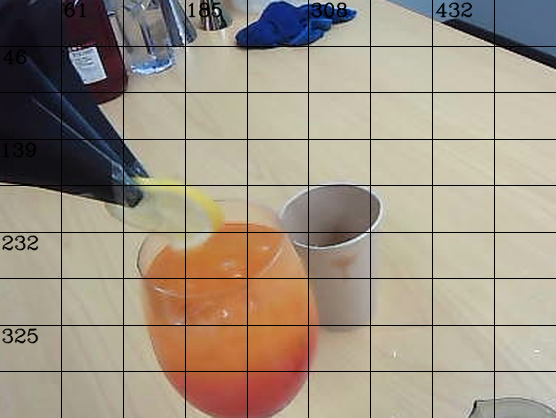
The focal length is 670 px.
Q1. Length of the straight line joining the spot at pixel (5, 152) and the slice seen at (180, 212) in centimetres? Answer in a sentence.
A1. Measured in 3D, the distance from the spot at pixel (5, 152) to the slice seen at (180, 212) is 7.3 cm.

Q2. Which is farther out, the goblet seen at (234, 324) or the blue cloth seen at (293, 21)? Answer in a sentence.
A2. Between the goblet seen at (234, 324) and the blue cloth seen at (293, 21), the object deeper in the scene is the blue cloth.

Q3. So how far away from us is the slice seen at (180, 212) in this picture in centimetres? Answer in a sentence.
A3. The slice seen at (180, 212) lies at roughly 29.8 cm from the camera.

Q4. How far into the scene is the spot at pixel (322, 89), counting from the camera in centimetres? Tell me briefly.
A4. The spot at pixel (322, 89) sits 83.4 cm from the camera.

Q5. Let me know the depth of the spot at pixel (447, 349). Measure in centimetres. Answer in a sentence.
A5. The z-distance from the camera to the spot at pixel (447, 349) is 47.4 cm.

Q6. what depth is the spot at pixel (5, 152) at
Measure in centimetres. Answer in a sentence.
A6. The camera is separated from the spot at pixel (5, 152) by 27.4 cm.

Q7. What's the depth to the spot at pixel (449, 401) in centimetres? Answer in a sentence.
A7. The spot at pixel (449, 401) is at a depth of 43.9 cm.

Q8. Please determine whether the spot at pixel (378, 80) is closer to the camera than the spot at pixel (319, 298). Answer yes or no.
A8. No

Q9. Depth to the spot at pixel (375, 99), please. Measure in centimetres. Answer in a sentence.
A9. Looking through the camera, the spot at pixel (375, 99) is about 79.1 cm away.

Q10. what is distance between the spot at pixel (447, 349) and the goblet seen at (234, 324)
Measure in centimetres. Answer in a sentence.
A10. The vector from the spot at pixel (447, 349) to the goblet seen at (234, 324) has a length of 24.8 cm.

